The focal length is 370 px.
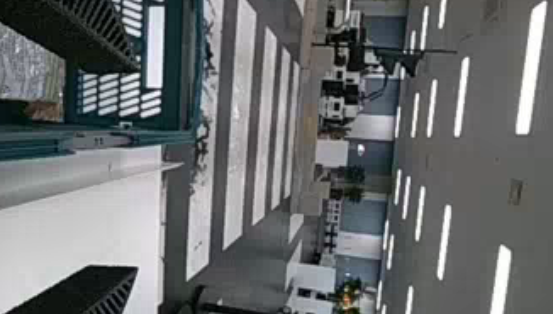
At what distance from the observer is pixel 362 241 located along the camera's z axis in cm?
1519.2

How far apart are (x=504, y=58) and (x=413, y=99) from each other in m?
6.875

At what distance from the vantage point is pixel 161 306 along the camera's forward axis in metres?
2.255

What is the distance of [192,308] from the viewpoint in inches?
106.54

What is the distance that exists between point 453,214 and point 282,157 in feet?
9.473

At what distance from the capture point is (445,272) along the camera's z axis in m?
5.869

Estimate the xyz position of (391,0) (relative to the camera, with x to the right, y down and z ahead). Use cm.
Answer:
(434.9, -594.2, 1422.3)

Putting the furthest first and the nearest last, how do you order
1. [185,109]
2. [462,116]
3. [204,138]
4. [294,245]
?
[294,245] > [462,116] > [204,138] > [185,109]

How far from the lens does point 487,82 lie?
16.258 ft

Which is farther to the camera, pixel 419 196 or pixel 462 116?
pixel 419 196

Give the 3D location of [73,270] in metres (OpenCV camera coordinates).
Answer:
(-0.257, 0.144, 0.454)

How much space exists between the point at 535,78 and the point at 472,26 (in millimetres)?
2695

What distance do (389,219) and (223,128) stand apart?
12095mm

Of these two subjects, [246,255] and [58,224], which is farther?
[246,255]

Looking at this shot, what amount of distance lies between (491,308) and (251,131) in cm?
323.4

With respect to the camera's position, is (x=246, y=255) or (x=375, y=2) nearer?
(x=246, y=255)

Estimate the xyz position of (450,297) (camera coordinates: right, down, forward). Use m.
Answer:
(2.599, 2.111, 5.447)

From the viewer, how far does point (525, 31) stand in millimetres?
3967

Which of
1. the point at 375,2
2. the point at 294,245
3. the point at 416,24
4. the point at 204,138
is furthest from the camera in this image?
the point at 375,2

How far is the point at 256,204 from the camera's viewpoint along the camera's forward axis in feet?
14.252

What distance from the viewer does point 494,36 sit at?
4868 mm

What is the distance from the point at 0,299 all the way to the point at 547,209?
12.340 feet

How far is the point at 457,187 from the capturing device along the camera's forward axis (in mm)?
5803
